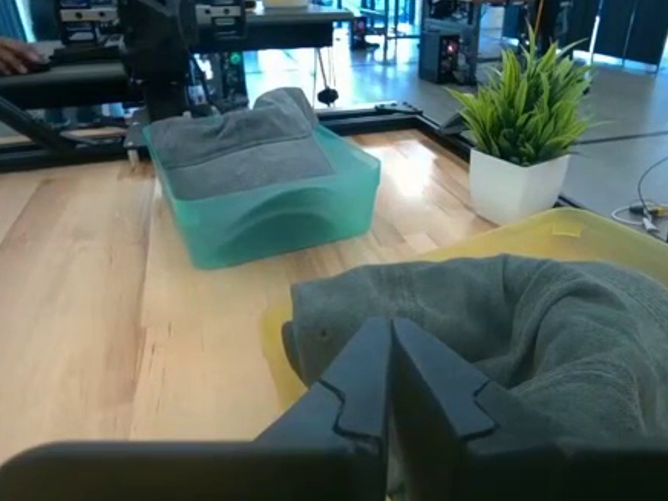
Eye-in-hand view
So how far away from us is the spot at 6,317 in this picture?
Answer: The spot at 6,317 appears at a camera distance of 0.378 m.
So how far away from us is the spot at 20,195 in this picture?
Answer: The spot at 20,195 appears at a camera distance of 0.582 m.
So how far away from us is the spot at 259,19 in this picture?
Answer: The spot at 259,19 appears at a camera distance of 0.969 m.
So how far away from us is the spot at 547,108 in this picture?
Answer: The spot at 547,108 appears at a camera distance of 0.417 m.
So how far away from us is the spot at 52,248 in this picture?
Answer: The spot at 52,248 appears at a camera distance of 0.471 m.
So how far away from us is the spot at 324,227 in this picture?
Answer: The spot at 324,227 appears at a camera distance of 0.451 m.
